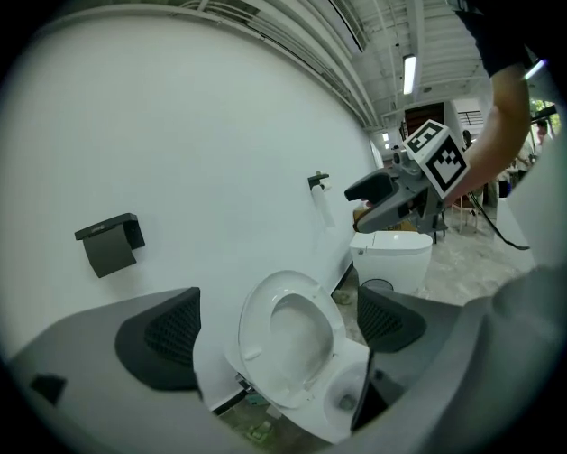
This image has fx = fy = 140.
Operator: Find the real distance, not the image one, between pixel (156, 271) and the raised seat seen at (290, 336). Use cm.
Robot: about 47.0 centimeters
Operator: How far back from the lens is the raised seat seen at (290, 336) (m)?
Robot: about 0.334 meters
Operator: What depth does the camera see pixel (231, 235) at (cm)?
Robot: about 53.2 centimeters
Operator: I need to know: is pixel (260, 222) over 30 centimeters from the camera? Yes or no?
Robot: yes
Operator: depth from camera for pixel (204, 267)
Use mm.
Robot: about 448 millimeters
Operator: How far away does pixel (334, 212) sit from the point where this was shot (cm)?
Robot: about 121.4 centimeters
